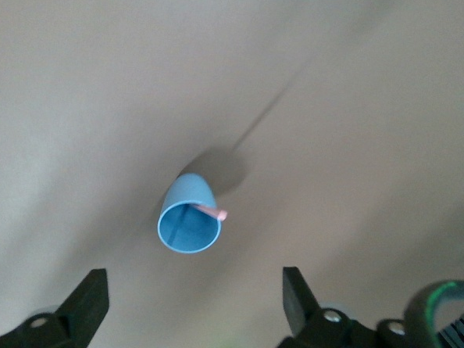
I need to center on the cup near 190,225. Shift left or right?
left
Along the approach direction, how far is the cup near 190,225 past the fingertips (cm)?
26.1 centimeters
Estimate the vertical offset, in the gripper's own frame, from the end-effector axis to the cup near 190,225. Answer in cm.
6.2 centimeters down
